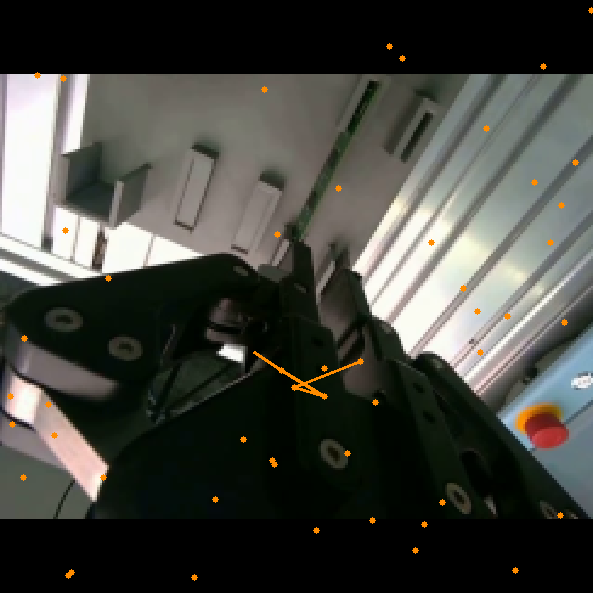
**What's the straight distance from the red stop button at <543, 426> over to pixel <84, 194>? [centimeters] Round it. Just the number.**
38

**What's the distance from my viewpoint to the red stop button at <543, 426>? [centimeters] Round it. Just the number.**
29

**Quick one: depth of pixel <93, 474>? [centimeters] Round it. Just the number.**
6

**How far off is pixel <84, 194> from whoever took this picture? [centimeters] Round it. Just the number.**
24

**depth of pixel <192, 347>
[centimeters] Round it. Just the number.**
10

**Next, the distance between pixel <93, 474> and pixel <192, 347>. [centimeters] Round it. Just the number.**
4

